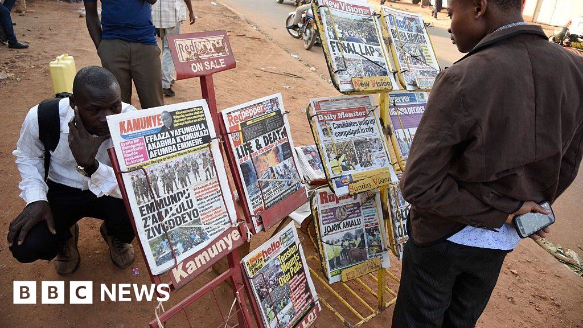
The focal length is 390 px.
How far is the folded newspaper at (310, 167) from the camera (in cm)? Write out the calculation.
Edges: (304, 145), (315, 184)
True span ≈ 31.1 cm
Span in the image = sqrt((315 - 304)^2 + (184 - 145)^2) = 41 px
Depth = focal length * true span / span in the image = 390 * 31.1 / 41 = 295.8 cm
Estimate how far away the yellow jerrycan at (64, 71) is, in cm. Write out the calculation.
Edges: (62, 53), (62, 92)
True span ≈ 35.5 cm
Span in the image = 92 - 53 = 39 px
Depth = focal length * true span / span in the image = 390 * 35.5 / 39 = 355.0 cm
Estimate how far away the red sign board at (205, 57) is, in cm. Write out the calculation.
Edges: (172, 59), (231, 47)
True span ≈ 29.2 cm
Span in the image = sqrt((231 - 172)^2 + (59 - 47)^2) = 60 px
Depth = focal length * true span / span in the image = 390 * 29.2 / 60 = 189.8 cm
